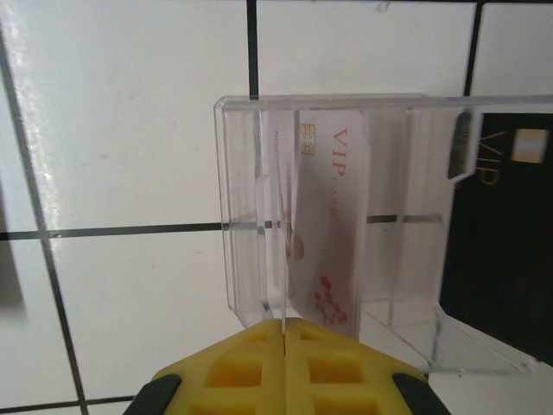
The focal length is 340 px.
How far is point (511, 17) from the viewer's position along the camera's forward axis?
15.1 cm

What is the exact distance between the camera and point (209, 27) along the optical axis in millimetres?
140

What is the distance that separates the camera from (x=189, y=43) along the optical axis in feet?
0.462

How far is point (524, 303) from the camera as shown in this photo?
0.409 feet

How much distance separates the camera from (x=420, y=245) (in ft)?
0.582

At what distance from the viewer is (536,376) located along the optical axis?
0.217m

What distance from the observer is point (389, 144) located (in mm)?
161

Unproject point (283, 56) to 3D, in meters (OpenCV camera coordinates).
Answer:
(0.003, -0.066, 0.146)

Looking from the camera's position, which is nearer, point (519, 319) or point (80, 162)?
point (519, 319)

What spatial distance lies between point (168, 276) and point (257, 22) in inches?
4.88

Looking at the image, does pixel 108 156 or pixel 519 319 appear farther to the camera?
pixel 108 156

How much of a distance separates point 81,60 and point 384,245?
0.162m

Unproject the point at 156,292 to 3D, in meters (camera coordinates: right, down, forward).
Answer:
(-0.060, 0.041, 0.172)

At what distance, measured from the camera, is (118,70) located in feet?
0.463

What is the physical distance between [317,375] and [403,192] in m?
0.120

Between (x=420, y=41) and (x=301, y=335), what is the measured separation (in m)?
0.138

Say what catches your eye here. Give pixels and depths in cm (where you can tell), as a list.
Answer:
- pale card (333, 225)
- clear tray (242, 172)
- black card (501, 241): 13.0 cm
